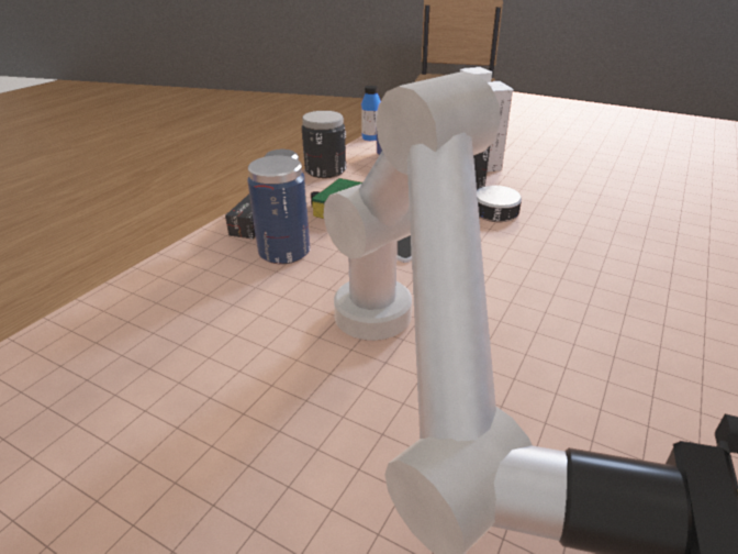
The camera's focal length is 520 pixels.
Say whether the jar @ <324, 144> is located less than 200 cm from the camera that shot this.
yes
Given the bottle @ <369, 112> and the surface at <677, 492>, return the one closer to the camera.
surface at <677, 492>
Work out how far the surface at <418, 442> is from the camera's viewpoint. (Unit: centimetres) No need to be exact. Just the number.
38
